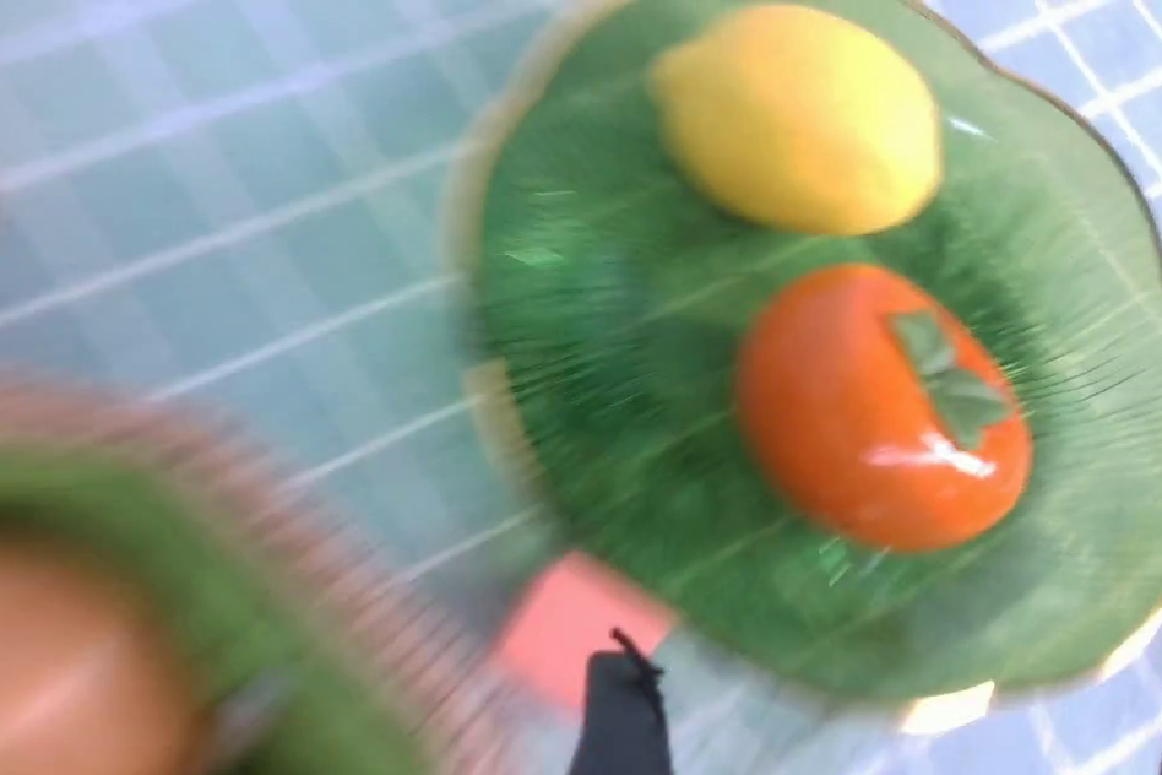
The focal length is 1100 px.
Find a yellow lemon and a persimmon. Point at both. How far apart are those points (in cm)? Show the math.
Yellow lemon: at (798, 108), depth ~ 32.8 cm
Persimmon: at (880, 415), depth ~ 30.4 cm
Difference in the image plane ~ 9.3 cm
Depth difference = 32.8 - 30.4 = 2.4 cm
Straight-line distance = sqrt(difference in the image plane**2 + depth difference**2) = sqrt(9.3**2 + 2.4**2) = 9.6 cm
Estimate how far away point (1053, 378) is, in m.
0.385
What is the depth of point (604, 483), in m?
0.348
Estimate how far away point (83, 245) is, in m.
0.339
